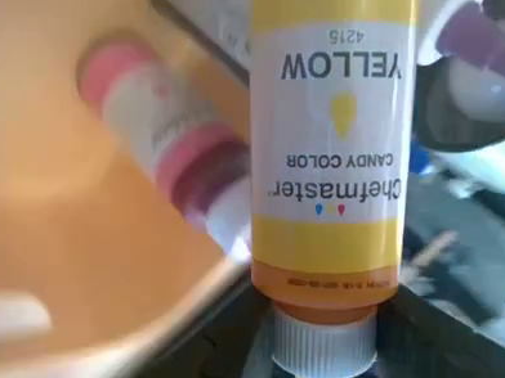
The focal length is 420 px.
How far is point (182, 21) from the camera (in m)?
0.139
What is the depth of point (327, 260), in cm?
8.4
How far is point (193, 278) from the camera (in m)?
0.181
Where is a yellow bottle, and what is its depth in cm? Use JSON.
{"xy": [333, 43], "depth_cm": 7.5}
